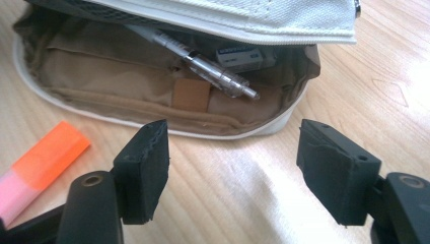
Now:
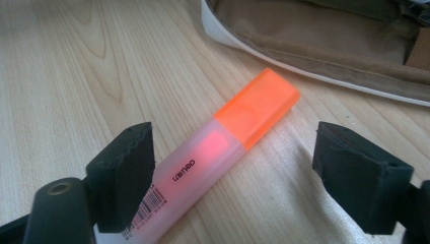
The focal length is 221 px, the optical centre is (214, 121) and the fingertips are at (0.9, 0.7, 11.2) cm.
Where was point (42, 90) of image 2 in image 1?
out of view
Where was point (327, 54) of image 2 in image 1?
[119, 100]
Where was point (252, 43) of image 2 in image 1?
[60, 96]
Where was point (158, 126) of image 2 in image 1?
out of view
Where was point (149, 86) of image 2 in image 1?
out of view
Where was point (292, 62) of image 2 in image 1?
[91, 109]
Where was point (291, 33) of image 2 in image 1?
[96, 84]
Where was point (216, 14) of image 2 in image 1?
[36, 76]
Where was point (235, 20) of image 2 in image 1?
[55, 77]
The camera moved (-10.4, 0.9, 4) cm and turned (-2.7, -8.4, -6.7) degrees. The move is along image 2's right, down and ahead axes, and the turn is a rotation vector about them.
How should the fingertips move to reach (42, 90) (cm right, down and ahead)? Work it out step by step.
Match in image 1: out of view, so can't triangulate
Estimated depth: about 14.8 cm
Right of the camera: about -11.7 cm
Down from the camera: about -2.1 cm
From the fingertips = (right, down, depth) - fingertips = (-11.7, -2.1, 14.8) - (0.9, 0.7, 11.2) = (-12.6, -2.8, 3.6) cm
Would closing now pinch that exact spot? no
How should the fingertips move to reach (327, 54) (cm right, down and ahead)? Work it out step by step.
Match in image 1: (119, 100)
Lens distortion: small
Corrected for the turn = (119, 100) rotated by (2.7, 8.4, 6.7) degrees = (158, 82)
Parallax in x = 158 - 327 = -169 px
Pixels from centre = 158 - 214 = -56 px
Depth = (focal length * move right - pixels from centre * move ahead) / parallax = (221 * (-10.4) - (-56) * 4) / (-169) = (-2298.4 - (-224)) / (-169) = -2074.4 / (-169) = 12.3 cm
Right of the camera = (x - centre x) * depth / focal length = (327 - 214) * 12.3 / 221 = 6.3 cm
Down from the camera = (y - centre y) * depth / focal length = (54 - 121) * 12.3 / 221 = -3.7 cm
From the fingertips = (right, down, depth) - fingertips = (6.3, -3.7, 12.3) - (0.9, 0.7, 11.2) = (5.4, -4.4, 1.1) cm
Would closing now pinch that exact spot? no
